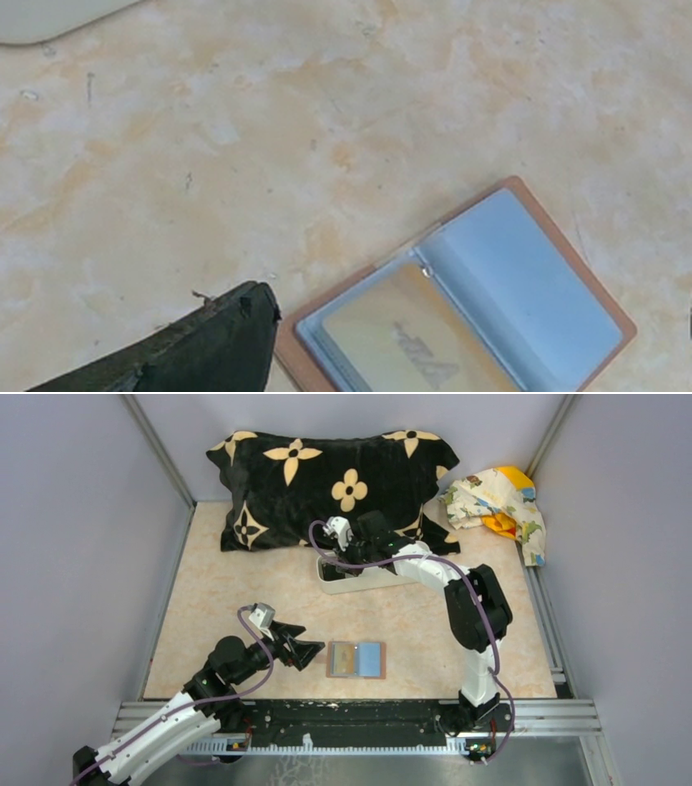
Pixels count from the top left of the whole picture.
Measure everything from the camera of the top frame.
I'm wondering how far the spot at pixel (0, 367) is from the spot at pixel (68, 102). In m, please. Roughly 0.112 m.
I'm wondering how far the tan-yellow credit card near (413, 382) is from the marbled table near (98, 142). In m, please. Roughly 0.160 m.
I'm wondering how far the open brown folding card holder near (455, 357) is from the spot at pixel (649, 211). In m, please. Roughly 0.176 m.
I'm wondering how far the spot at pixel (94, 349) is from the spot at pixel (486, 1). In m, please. Roughly 0.305 m.
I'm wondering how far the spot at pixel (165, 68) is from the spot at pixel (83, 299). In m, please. Roughly 0.114 m.
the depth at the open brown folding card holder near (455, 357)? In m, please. Roughly 0.301 m.
